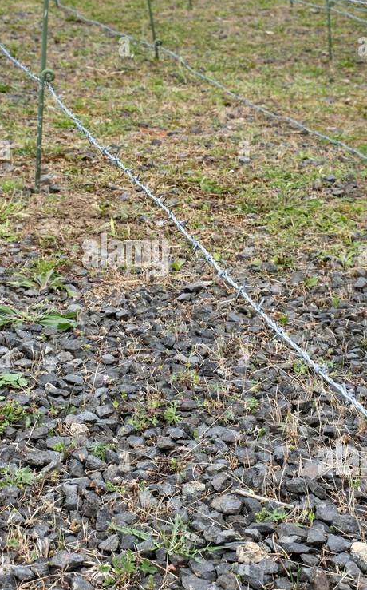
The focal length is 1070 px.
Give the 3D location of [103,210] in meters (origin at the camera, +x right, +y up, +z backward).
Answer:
(-0.43, 0.45, -5.75)

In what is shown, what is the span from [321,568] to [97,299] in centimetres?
199

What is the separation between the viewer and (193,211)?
5.80m

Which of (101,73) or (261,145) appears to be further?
(101,73)

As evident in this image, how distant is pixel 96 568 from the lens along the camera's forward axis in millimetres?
3044

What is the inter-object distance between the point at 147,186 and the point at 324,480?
9.82 feet

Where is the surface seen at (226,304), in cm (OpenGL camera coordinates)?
(19, -4, -470)

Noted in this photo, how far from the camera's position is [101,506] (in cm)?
332

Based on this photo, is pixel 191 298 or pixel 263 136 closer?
pixel 191 298

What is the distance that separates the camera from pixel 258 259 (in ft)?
17.1

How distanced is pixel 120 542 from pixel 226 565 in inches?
12.7

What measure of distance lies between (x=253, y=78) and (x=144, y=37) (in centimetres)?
181

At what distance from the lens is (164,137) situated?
7.09 metres

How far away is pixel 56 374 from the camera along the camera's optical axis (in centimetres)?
410

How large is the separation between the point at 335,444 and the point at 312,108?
4.84 metres

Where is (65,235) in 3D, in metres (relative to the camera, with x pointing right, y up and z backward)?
(-0.60, 0.30, -5.41)

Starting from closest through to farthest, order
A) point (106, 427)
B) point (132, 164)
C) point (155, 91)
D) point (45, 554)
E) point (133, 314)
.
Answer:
point (45, 554), point (106, 427), point (133, 314), point (132, 164), point (155, 91)

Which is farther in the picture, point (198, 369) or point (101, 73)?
point (101, 73)

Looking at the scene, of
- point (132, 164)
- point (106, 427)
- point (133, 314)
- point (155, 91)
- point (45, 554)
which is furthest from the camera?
point (155, 91)

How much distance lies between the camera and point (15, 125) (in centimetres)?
729

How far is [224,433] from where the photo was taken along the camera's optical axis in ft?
12.2

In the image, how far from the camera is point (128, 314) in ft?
15.1

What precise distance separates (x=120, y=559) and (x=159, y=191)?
3.29 meters
